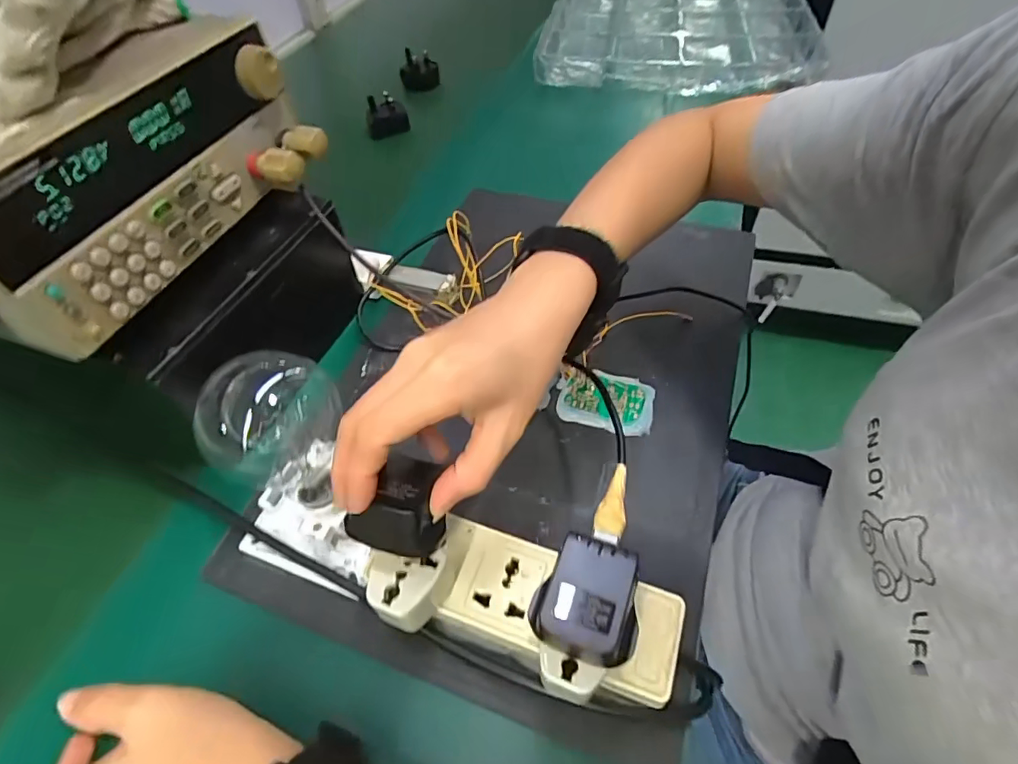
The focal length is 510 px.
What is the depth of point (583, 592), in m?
0.217
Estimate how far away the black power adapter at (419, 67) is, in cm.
74.8
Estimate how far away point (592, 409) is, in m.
0.378
